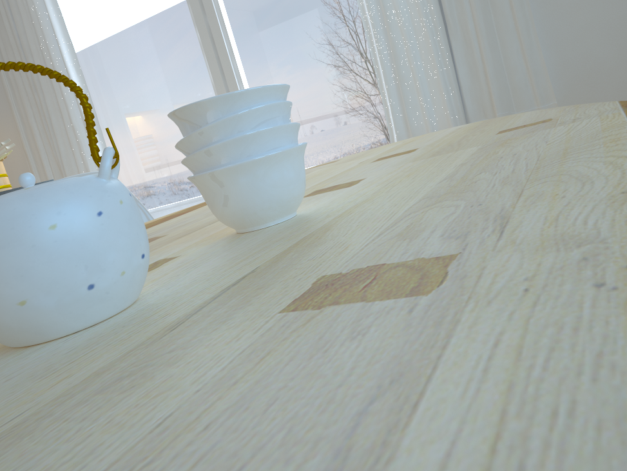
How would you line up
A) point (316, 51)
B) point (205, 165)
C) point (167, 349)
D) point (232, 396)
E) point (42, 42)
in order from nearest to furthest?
point (232, 396)
point (167, 349)
point (205, 165)
point (316, 51)
point (42, 42)

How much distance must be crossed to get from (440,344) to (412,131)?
2584 mm

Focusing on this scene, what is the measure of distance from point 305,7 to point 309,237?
2.75 metres

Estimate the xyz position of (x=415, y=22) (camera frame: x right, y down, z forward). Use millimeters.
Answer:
(471, -984, 2584)

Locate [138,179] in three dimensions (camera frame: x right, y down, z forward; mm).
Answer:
(-1183, -381, 3830)

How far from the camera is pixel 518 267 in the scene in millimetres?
278

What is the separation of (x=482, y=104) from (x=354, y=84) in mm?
724

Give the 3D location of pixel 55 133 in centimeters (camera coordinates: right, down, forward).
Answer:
(-171, -68, 374)

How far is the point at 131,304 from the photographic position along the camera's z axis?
1.49 ft

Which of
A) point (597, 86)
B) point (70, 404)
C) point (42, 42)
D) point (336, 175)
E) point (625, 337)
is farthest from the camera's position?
point (42, 42)

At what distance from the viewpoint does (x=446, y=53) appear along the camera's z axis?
255 centimetres

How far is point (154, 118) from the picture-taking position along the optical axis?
11.9ft

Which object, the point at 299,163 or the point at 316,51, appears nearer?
the point at 299,163

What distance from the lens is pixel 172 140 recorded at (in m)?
3.62

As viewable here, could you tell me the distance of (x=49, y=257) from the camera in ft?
1.27

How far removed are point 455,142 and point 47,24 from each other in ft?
11.3

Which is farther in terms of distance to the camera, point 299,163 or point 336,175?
point 336,175

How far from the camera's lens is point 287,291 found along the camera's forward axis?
36 centimetres

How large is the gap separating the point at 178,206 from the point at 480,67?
6.91ft

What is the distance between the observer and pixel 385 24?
270 centimetres

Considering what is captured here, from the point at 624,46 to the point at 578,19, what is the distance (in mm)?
216

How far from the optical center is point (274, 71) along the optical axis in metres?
3.17

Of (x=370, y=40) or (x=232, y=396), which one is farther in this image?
(x=370, y=40)
